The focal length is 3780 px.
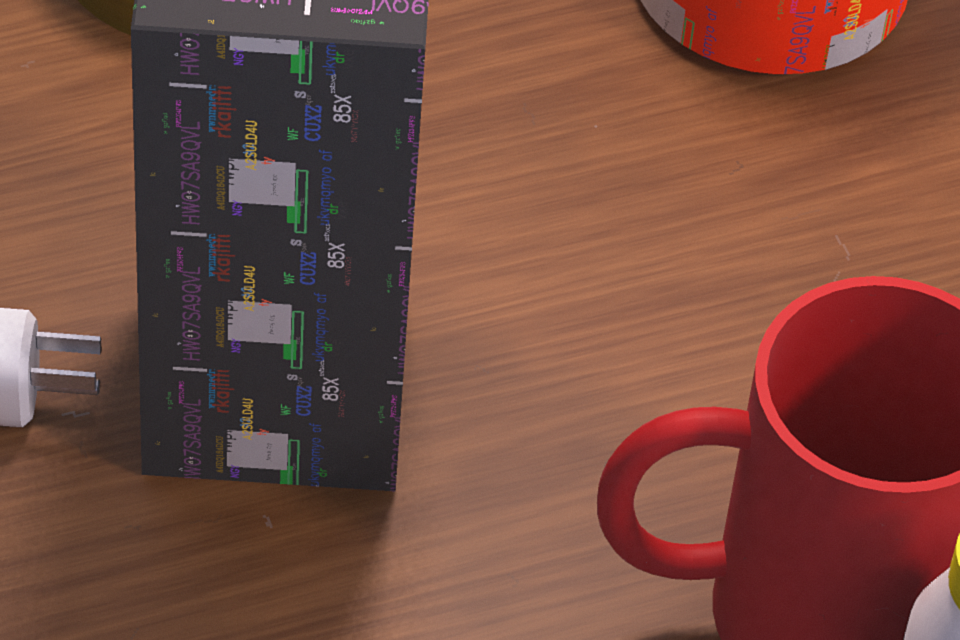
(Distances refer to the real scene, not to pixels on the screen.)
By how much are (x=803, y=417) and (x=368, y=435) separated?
4.72 inches

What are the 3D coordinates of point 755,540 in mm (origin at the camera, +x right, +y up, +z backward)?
(72, -58, -989)

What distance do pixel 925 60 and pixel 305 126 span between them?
299 millimetres

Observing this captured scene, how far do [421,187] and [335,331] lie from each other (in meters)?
0.14

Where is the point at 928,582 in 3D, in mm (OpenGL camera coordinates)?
(116, -68, -980)

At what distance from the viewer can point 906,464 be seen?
103.7cm

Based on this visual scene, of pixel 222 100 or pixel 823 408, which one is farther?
pixel 823 408

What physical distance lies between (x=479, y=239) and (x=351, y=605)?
0.446 feet

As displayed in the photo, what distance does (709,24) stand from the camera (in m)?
1.15

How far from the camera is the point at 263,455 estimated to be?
1050 mm

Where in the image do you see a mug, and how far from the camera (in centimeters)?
[802,511], 96.2 centimeters

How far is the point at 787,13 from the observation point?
1.14 m

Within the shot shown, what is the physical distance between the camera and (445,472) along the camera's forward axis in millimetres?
1067

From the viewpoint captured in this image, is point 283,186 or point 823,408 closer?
point 283,186

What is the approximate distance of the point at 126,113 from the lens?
44.96 inches

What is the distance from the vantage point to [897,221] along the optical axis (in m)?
1.13

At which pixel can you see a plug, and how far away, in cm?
(27,370), 104.5 cm

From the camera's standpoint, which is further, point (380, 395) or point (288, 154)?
point (380, 395)

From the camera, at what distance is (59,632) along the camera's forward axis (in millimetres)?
1027
